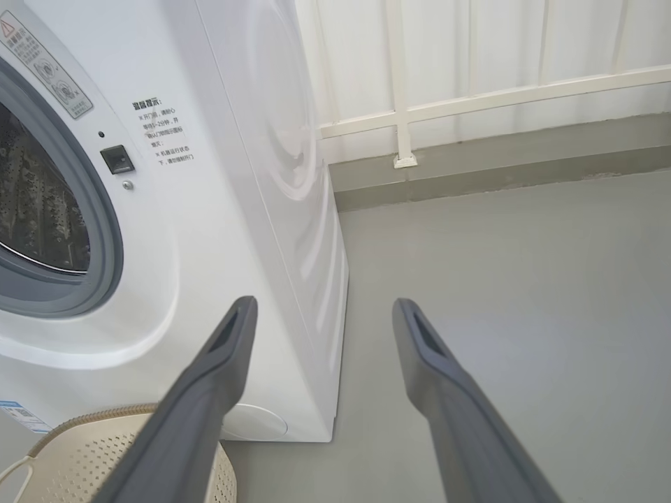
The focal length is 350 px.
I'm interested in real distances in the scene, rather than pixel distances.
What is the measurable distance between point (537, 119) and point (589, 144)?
0.18 m

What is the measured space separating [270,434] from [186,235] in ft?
1.06

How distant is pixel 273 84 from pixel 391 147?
804 mm

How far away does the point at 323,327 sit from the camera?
1.610 feet

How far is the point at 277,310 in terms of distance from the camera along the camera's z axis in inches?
12.90

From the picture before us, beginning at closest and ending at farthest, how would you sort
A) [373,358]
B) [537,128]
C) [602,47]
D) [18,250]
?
[18,250] < [373,358] < [602,47] < [537,128]

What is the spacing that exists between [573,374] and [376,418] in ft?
0.96

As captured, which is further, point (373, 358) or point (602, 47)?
point (602, 47)

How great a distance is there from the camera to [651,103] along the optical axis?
3.352 feet

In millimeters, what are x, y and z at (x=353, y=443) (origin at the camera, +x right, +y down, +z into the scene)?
(25, 271, 487)

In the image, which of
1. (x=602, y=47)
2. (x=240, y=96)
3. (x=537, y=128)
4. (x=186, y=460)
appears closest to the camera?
(x=186, y=460)

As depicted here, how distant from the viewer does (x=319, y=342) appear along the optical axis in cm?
45.7

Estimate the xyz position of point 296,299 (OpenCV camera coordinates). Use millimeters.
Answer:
(-43, 54, 383)

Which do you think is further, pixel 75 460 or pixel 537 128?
pixel 537 128

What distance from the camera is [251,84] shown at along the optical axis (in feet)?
1.00

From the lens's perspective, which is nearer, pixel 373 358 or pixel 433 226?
pixel 373 358

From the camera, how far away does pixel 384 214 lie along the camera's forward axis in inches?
39.59

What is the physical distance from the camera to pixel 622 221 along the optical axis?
777mm

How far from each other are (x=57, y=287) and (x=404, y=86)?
0.90 m

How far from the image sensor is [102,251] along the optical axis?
319 mm

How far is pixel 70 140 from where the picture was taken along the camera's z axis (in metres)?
0.26

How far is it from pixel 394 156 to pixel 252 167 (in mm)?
907

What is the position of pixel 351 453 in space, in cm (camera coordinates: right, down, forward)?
(2.2, 27.9, 47.7)
